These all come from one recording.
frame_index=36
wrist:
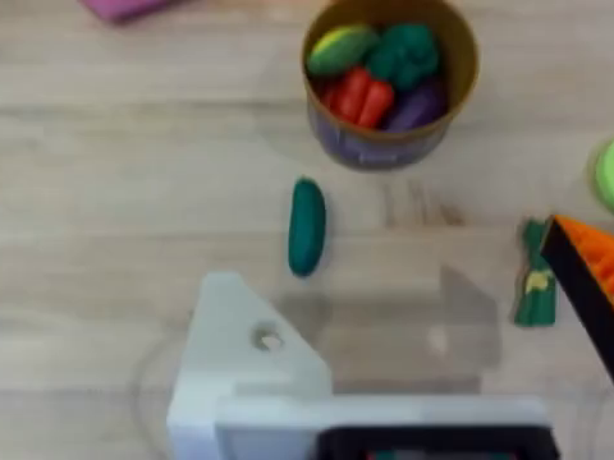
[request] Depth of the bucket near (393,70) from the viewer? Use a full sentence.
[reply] The camera depth at the bucket near (393,70) is 40.2 cm.
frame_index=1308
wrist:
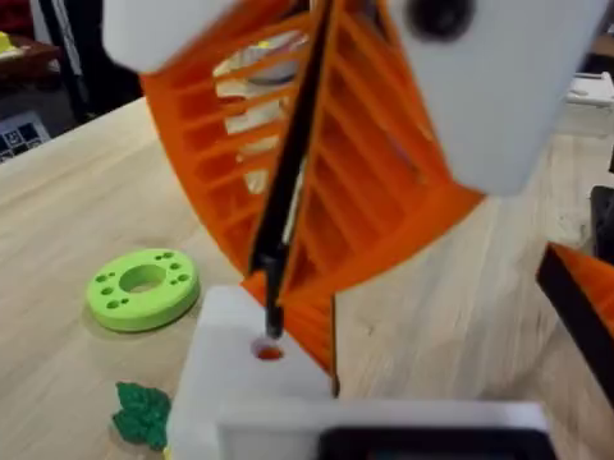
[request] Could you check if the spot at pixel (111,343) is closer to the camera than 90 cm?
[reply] Yes
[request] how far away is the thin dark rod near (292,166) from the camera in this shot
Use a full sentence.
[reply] Relative to the camera, the thin dark rod near (292,166) sits at a depth of 12.9 cm.
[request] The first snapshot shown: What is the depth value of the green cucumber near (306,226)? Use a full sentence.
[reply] The green cucumber near (306,226) has a depth from the camera of 40.7 cm.
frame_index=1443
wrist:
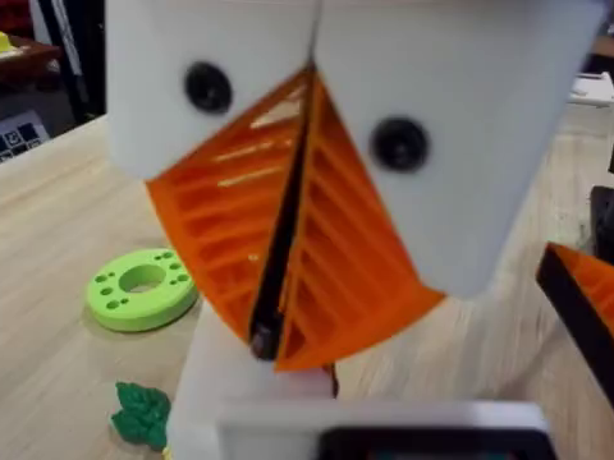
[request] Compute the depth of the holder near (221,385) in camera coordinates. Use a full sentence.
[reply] The depth of the holder near (221,385) is 11.7 cm.
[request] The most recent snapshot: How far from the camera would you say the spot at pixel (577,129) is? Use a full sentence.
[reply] The spot at pixel (577,129) has a depth from the camera of 68.0 cm.
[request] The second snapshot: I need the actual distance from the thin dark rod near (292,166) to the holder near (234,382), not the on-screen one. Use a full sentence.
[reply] The distance of the thin dark rod near (292,166) from the holder near (234,382) is about 5.8 cm.
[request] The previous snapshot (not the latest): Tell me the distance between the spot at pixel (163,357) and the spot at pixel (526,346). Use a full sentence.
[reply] The real-world distance between the spot at pixel (163,357) and the spot at pixel (526,346) is approximately 28.2 cm.
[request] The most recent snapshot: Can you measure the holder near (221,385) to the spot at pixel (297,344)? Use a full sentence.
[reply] Between the holder near (221,385) and the spot at pixel (297,344), the distance is 3.4 cm.
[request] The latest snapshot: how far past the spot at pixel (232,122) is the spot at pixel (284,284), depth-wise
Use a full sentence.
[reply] Seen from the camera, the spot at pixel (284,284) lies further off than the spot at pixel (232,122) by about 3.8 cm.
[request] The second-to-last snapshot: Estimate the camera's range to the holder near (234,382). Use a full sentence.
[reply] The photo places the holder near (234,382) at a depth of 11.1 cm.
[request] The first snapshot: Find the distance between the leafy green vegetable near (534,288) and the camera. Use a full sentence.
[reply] The range from the camera to the leafy green vegetable near (534,288) is 39.3 cm.
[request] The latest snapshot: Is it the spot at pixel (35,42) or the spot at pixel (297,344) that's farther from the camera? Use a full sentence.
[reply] Of the spot at pixel (35,42) and the spot at pixel (297,344), the camera is farther from the spot at pixel (35,42).
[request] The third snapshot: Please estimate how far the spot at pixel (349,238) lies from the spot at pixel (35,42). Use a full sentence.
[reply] Taking depth into account, the spot at pixel (349,238) and the spot at pixel (35,42) are 172.4 cm apart.
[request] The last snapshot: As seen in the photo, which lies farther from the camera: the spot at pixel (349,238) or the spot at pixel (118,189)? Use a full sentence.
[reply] Between the spot at pixel (349,238) and the spot at pixel (118,189), the one lying at greater depth is the spot at pixel (118,189).
